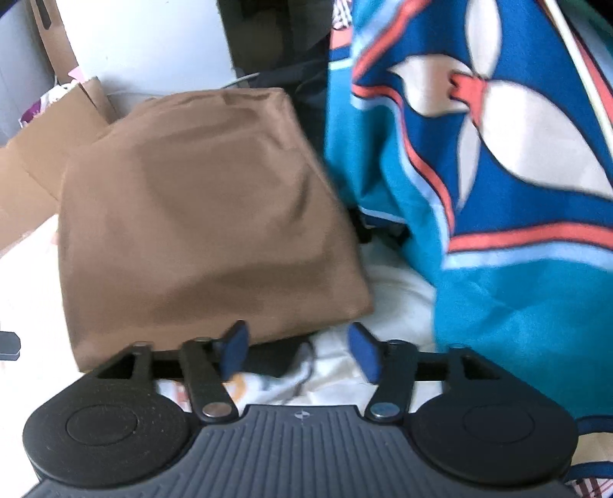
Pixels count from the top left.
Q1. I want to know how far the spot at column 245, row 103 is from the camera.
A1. 287 mm

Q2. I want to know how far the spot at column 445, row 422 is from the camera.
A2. 49 mm

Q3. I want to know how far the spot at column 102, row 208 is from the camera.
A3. 198 mm

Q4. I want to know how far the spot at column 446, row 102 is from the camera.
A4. 108 mm

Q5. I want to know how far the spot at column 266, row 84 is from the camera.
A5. 358 mm

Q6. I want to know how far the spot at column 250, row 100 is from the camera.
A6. 290 mm

